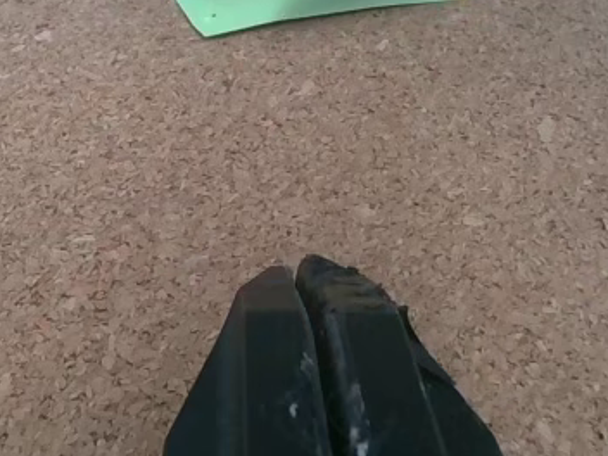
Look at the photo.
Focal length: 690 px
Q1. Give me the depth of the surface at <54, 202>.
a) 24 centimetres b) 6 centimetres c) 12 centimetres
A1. c

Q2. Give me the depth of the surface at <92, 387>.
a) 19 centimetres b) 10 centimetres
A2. b

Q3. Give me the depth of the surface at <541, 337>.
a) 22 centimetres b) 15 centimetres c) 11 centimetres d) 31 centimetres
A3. c

